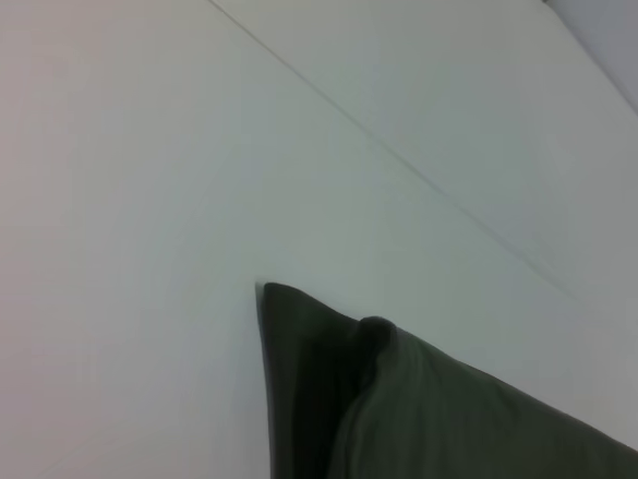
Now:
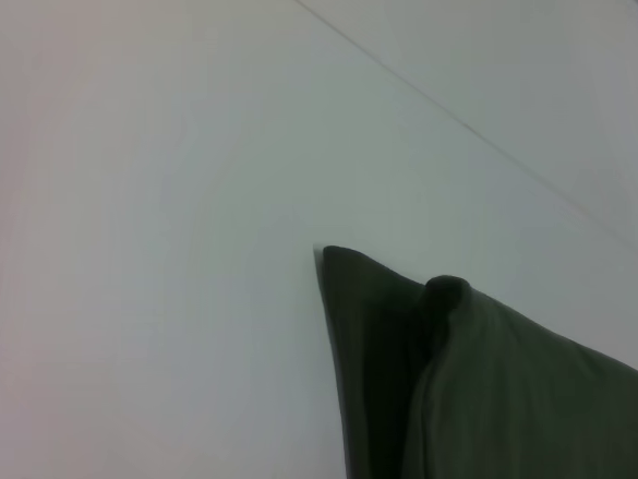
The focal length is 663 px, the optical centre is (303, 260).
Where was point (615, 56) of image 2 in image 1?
[556, 97]
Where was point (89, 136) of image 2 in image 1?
[43, 169]
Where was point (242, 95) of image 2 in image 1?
[196, 130]
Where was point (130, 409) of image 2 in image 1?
[66, 441]
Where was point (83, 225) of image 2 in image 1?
[31, 258]
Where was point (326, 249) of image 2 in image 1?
[267, 285]
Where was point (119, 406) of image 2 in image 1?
[56, 438]
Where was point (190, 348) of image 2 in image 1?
[128, 381]
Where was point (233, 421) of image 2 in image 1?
[166, 453]
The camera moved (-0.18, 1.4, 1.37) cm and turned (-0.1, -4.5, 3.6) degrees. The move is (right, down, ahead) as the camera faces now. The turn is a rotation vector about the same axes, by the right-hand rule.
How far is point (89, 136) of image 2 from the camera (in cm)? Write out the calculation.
In image 1: (43, 169)
Lens distortion: small
Without the rotation = (43, 169) rotated by (0.1, 4.5, -3.6) degrees = (96, 185)
Parallax in y = 185 - 136 = 49 px
Pixels from centre = 185 - 260 = -75 px
Depth = (focal length × move down - pixels from centre × move ahead) / parallax = (663 × 1.4 - (-75) × 1.37) / 49 = (928.2 - (-102.75)) / 49 = 1030.95 / 49 = 21.0 cm
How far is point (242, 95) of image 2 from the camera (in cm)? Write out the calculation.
In image 1: (196, 130)
Lens distortion: small
Without the rotation = (196, 130) rotated by (0.1, 4.5, -3.6) degrees = (241, 135)
Parallax in y = 135 - 95 = 40 px
Pixels from centre = 135 - 260 = -125 px
Depth = (focal length × move down - pixels from centre × move ahead) / parallax = (663 × 1.4 - (-125) × 1.37) / 40 = (928.2 - (-171.25)) / 40 = 1099.45 / 40 = 27.5 cm
